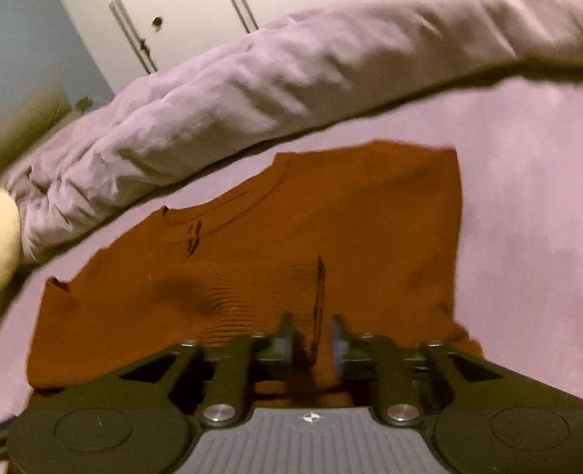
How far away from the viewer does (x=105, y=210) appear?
488mm

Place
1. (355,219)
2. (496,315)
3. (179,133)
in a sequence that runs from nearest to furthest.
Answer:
(496,315) < (355,219) < (179,133)

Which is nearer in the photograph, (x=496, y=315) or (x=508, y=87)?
(x=496, y=315)

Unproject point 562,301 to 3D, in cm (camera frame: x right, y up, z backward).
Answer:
(14.3, -3.3, -11.5)

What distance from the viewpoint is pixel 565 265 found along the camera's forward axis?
127 millimetres

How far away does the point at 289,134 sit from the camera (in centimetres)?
39.4

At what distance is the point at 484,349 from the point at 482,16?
1.159ft

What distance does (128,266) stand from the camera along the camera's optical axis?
1.063 feet

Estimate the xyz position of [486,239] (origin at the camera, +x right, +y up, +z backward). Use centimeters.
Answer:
(12.2, -0.1, -16.8)

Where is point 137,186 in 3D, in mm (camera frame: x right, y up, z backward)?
(-251, 84, -460)

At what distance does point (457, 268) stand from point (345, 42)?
0.957 ft

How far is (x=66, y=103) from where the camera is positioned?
1.380 meters

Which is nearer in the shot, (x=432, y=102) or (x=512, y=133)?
(x=512, y=133)

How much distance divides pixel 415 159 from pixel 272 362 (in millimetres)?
192

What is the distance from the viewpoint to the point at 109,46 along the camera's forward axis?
5.675 ft

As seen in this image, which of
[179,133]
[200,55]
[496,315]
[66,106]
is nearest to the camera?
[496,315]

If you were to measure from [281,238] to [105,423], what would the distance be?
0.627 ft

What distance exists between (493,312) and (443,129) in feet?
0.659

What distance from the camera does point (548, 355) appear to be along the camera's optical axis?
10.3 centimetres

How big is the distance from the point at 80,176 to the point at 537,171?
650 millimetres

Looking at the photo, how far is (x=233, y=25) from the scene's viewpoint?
1.679 metres

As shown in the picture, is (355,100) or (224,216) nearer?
(224,216)

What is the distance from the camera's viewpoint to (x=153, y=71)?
1.889m
